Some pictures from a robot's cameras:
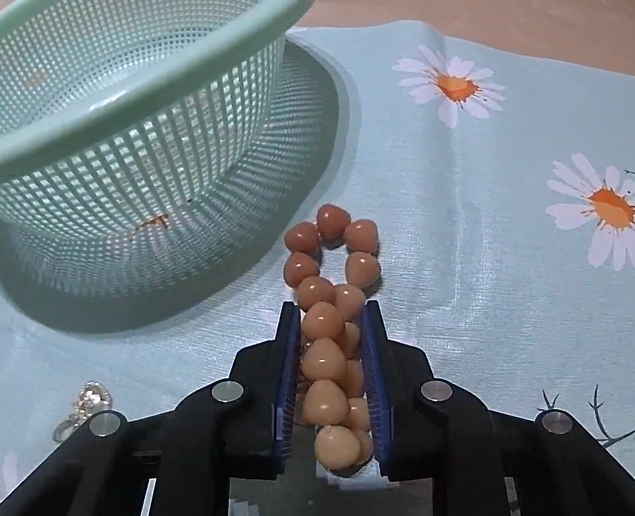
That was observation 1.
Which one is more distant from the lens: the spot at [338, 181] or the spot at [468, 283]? spot at [338, 181]
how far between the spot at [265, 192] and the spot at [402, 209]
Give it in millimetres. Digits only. 54
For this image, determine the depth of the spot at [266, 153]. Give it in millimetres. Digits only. 169
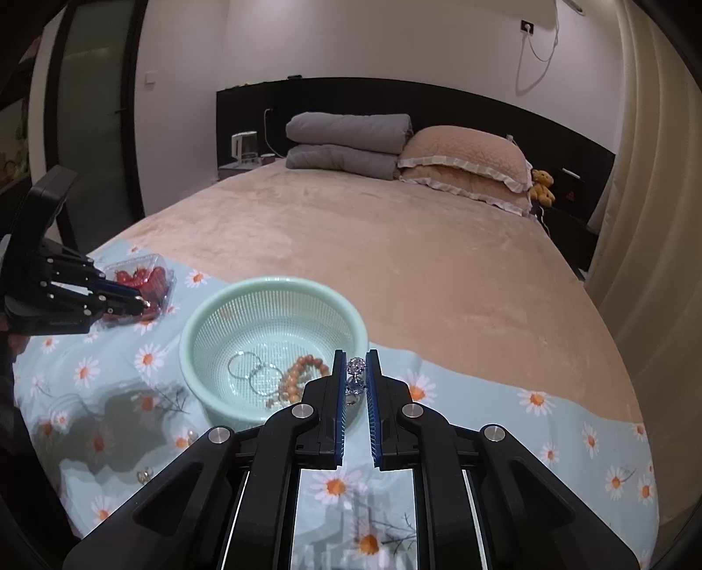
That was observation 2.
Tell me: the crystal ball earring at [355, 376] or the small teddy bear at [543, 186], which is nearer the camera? crystal ball earring
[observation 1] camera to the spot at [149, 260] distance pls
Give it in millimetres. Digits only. 149
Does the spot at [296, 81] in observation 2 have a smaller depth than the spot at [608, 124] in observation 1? No.
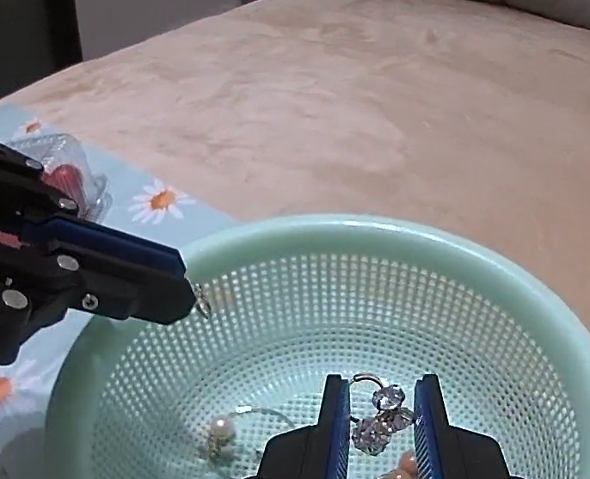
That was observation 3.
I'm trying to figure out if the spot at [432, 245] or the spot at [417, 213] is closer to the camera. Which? spot at [432, 245]
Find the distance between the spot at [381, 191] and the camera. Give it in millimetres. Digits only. 405
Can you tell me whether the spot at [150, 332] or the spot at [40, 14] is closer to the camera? spot at [150, 332]
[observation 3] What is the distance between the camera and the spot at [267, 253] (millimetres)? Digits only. 250
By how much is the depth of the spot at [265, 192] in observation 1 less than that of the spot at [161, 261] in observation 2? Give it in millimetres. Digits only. 247
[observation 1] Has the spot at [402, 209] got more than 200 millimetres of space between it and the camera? No.
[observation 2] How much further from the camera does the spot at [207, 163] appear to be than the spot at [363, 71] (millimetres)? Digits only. 605
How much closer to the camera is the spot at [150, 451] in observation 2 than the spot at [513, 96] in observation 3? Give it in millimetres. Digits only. 382
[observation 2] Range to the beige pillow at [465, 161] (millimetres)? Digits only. 1071
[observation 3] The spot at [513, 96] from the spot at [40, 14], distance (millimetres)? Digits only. 1667
